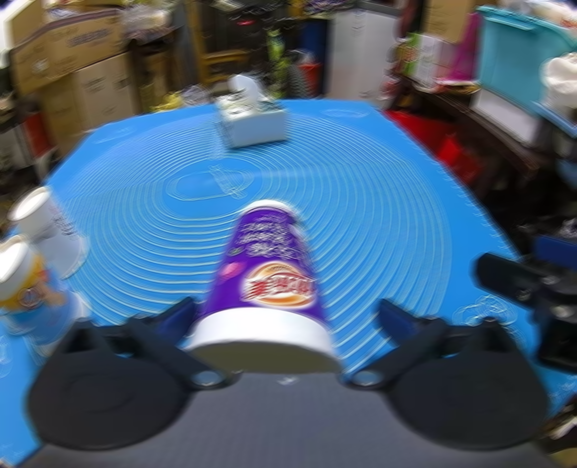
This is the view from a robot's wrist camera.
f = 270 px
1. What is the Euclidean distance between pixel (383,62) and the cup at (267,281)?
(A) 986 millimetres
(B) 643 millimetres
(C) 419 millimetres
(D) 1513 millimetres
D
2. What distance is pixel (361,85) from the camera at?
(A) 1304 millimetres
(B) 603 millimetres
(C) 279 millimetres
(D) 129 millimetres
A
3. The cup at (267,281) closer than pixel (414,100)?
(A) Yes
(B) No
A
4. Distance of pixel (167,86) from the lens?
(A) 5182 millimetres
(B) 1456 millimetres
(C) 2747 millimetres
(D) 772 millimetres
B
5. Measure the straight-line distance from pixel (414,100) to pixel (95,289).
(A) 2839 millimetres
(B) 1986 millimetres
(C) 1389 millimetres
C
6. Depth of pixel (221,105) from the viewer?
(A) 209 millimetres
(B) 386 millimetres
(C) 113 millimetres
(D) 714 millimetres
B
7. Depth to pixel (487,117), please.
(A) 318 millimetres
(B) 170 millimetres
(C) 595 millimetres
C
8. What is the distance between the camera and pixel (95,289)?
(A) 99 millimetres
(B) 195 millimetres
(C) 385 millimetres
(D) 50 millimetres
B
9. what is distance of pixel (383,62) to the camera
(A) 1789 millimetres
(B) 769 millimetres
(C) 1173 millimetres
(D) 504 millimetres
C
